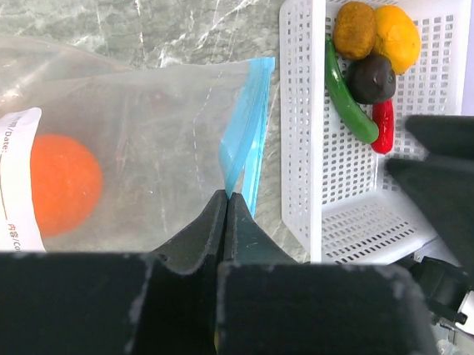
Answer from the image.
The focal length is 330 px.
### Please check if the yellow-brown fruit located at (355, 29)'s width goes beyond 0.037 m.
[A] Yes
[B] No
A

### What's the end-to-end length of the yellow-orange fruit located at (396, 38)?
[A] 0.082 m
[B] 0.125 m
A

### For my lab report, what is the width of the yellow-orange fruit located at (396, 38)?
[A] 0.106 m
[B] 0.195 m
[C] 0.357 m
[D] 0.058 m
D

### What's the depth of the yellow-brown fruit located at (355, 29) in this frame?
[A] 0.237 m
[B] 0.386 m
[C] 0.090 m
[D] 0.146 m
B

